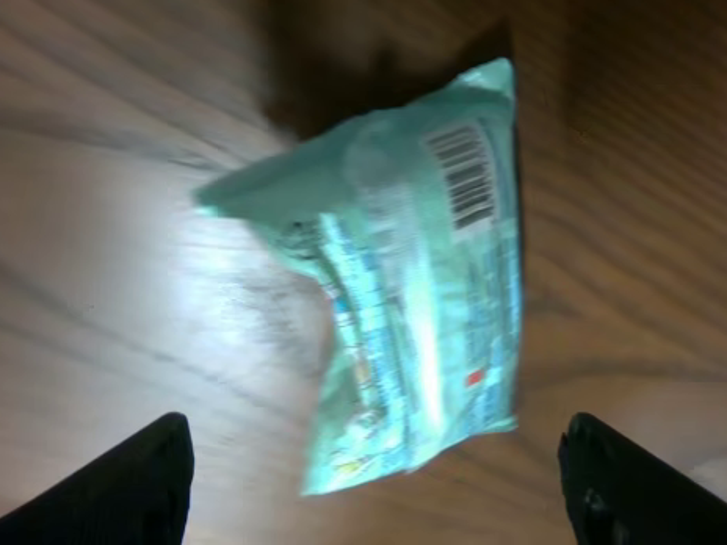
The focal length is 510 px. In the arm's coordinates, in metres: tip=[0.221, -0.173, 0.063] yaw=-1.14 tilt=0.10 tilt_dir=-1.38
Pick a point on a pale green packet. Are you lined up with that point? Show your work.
Pale green packet: at (406, 320)
Spot straight below the gripper: (357, 365)
Error right in the image ≈ 0.012 m
Error up in the image ≈ 0.011 m
Image right, in the arm's axes = (cos(yaw), sin(yaw)) = (cos(-1.14), sin(-1.14)) = (0.418, -0.909)
Image up, in the arm's axes = (-sin(yaw), cos(yaw)) = (0.909, 0.418)
Move = error right × image right + error up × image up = 0.012 × (0.418, -0.909) + 0.011 × (0.909, 0.418) = (0.015, -0.006) m
Target = tip + move = (0.221, -0.173) + (0.015, -0.006) = (0.236, -0.179) m
Length of the move = √(0.015² + (-0.006)²) = 0.016 m
Lined up (within 0.02 m)? 0.016 < 0.02, so yes
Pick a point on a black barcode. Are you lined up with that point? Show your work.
Black barcode: at (470, 176)
Spot straight below the gripper: (357, 365)
Error right in the image ≈ 0.026 m
Error up in the image ≈ 0.041 m
Image right, in the arm's axes = (cos(yaw), sin(yaw)) = (cos(-1.14), sin(-1.14)) = (0.418, -0.909)
Image up, in the arm's axes = (-sin(yaw), cos(yaw)) = (0.909, 0.418)
Move = error right × image right + error up × image up = 0.026 × (0.418, -0.909) + 0.041 × (0.909, 0.418) = (0.048, -0.006) m
Target = tip + move = (0.221, -0.173) + (0.048, -0.006) = (0.269, -0.179) m
Length of the move = √(0.048² + (-0.006)²) = 0.048 m
Lined up (within 0.02 m)? 0.048 ≥ 0.02, so no
